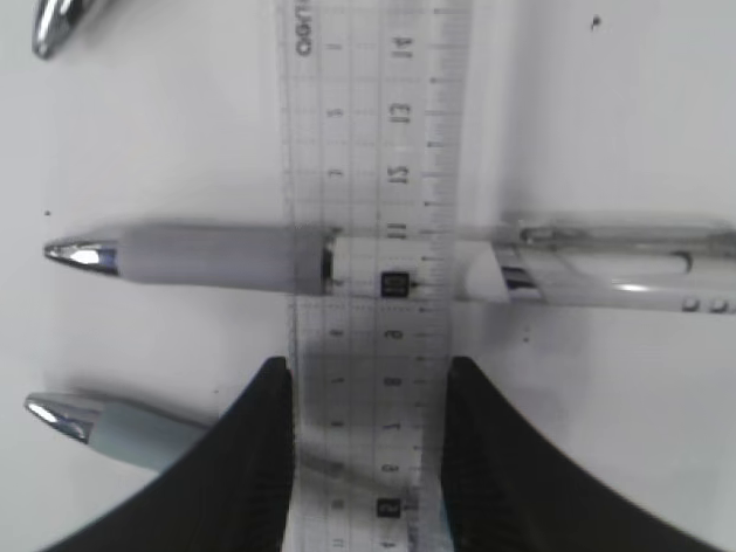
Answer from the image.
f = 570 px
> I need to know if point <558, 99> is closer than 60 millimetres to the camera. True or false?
false
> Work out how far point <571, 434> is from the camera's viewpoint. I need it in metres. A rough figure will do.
Around 0.13 metres.
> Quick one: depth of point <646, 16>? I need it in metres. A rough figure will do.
I'd estimate 0.09 metres.
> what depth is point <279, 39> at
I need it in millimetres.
The camera is 98 millimetres from point <279, 39>.
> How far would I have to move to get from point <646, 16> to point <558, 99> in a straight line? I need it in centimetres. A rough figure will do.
Best guess: 2 centimetres.
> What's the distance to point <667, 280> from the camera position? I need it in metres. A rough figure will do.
Around 0.10 metres.
